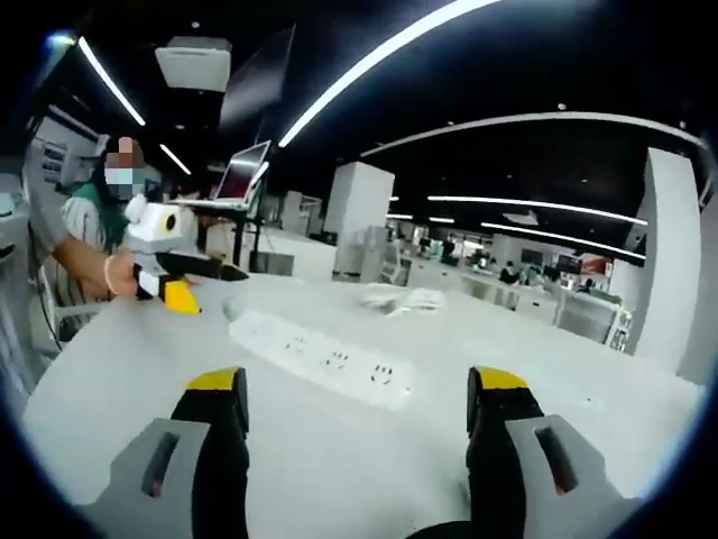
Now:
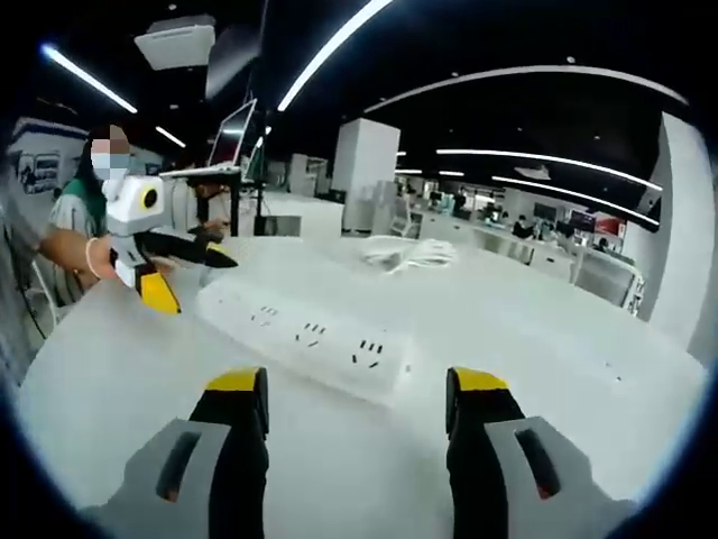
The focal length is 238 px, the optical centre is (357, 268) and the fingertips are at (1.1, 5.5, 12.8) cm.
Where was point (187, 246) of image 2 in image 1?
[203, 264]
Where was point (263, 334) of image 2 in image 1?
[278, 351]
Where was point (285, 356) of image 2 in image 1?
[302, 371]
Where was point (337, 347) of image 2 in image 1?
[353, 368]
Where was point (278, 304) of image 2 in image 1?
[291, 330]
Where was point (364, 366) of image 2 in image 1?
[379, 384]
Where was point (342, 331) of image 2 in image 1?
[356, 358]
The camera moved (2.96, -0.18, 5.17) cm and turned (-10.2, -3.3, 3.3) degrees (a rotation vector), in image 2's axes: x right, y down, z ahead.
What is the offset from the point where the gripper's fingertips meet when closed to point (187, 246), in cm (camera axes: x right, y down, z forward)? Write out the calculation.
In image 1: (203, 264)
Lens distortion: too large to triangulate
Estimated depth ≈ 24.6 cm
Right of the camera ≈ -21.5 cm
Down from the camera ≈ -2.8 cm
From the fingertips = (right, down, depth) − fingertips = (-21.5, -2.8, 24.6) − (1.1, 5.5, 12.8) = (-22.6, -8.3, 11.8) cm
Would closing now pinch that exact spot? no
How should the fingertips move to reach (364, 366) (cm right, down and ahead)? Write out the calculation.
In image 1: (379, 384)
Lens distortion: too large to triangulate
Estimated depth ≈ 15.0 cm
Right of the camera ≈ 0.5 cm
Down from the camera ≈ 6.6 cm
From the fingertips = (right, down, depth) − fingertips = (0.5, 6.6, 15.0) − (1.1, 5.5, 12.8) = (-0.6, 1.1, 2.2) cm
Would closing now pinch that exact spot? no
